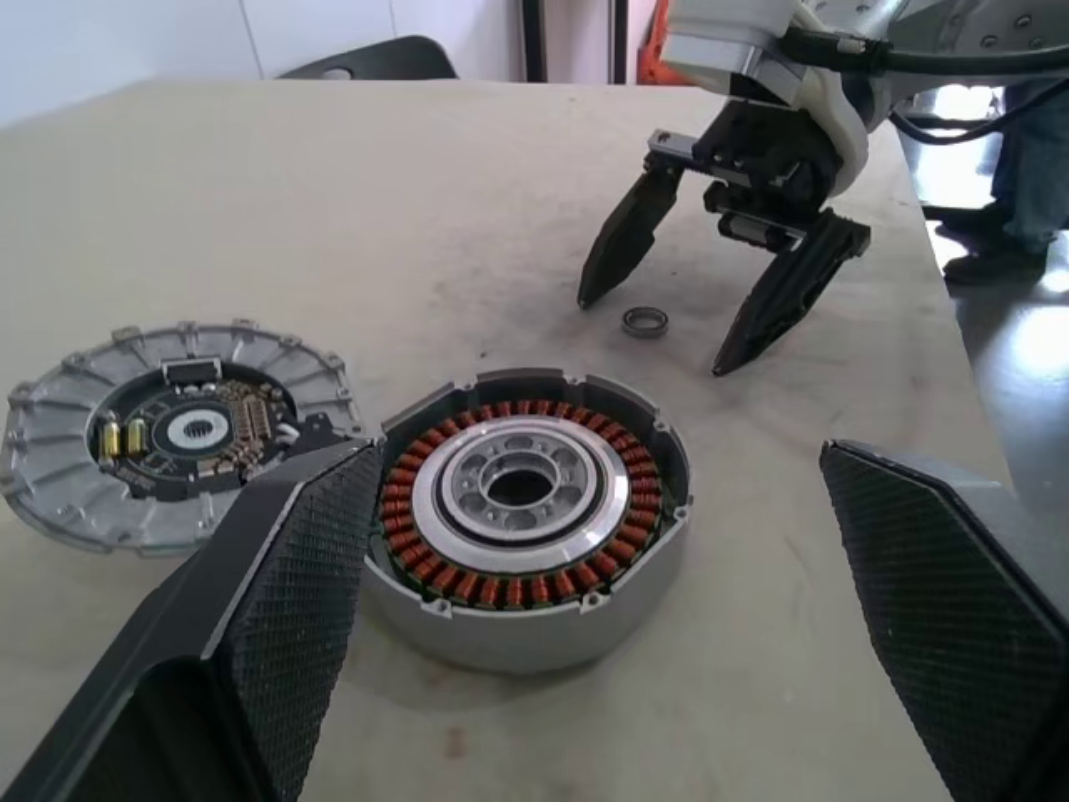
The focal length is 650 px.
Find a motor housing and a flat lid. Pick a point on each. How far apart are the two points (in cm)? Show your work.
Motor housing: at (526, 508), depth: about 17.3 cm
Flat lid: at (176, 431), depth: about 17.0 cm
Gap across the image: about 9.5 cm
Depth gap = 17.3 - 17.0 = 0.3 cm
Straight-line distance = sqrt(gap across the image^2 + depth gap^2) = sqrt(9.5^2 + 0.3^2) = 9.5 cm
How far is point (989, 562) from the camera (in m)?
0.066
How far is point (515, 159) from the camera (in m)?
0.455
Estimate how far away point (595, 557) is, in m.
0.161
